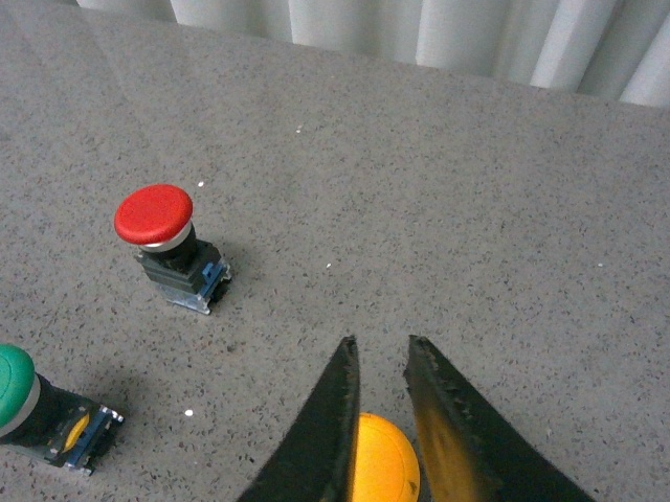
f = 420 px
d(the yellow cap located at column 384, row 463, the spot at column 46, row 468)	18cm.
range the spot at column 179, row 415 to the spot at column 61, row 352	9cm.
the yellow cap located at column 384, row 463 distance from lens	14cm.
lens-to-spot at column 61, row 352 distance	25cm.
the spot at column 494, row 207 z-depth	31cm.
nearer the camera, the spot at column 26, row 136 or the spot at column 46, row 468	The spot at column 46, row 468.
